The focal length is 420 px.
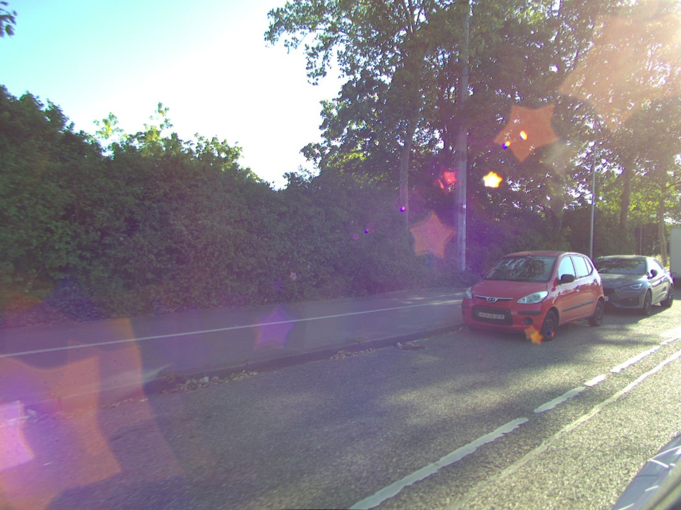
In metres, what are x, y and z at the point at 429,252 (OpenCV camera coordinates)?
(2.89, -0.10, 13.99)

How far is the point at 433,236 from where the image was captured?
47.9 feet

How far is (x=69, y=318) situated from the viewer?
22.7ft

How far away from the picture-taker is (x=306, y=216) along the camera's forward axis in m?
10.8

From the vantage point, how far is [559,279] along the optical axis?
7861 millimetres

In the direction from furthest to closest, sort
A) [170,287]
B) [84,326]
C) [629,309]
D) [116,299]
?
[629,309] > [170,287] > [116,299] > [84,326]

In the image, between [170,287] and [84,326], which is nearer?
[84,326]

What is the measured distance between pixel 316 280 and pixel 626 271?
7.98 meters

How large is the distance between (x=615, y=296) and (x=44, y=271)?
40.6 ft

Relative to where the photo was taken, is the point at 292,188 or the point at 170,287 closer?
the point at 170,287

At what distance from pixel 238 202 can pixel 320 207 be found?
7.86 feet

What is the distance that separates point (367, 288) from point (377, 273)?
514 mm

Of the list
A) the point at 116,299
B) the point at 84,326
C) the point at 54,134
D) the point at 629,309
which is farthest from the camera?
the point at 629,309

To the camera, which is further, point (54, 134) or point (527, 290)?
point (54, 134)

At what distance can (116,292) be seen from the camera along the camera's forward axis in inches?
296

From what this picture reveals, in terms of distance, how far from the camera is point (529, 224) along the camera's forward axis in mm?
22179

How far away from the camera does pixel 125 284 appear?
829 cm

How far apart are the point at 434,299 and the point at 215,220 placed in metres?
6.02

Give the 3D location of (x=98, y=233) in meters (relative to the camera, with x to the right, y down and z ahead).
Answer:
(-4.64, -0.40, 7.93)

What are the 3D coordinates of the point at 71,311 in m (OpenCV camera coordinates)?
(-4.56, 0.92, 6.99)

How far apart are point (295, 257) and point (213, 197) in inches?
94.5

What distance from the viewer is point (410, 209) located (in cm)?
1619

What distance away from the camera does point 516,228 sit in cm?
1934
